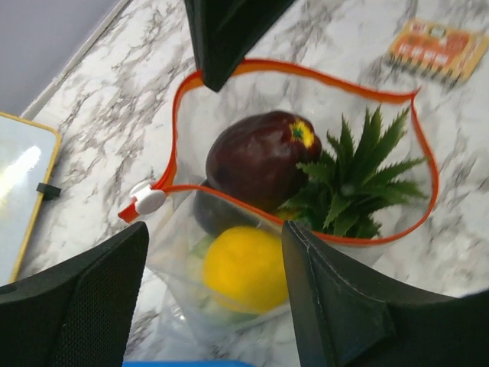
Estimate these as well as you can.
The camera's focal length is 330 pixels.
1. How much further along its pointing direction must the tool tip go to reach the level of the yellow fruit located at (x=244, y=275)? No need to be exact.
~2 cm
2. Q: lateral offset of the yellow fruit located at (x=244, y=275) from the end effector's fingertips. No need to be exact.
right: 2 cm
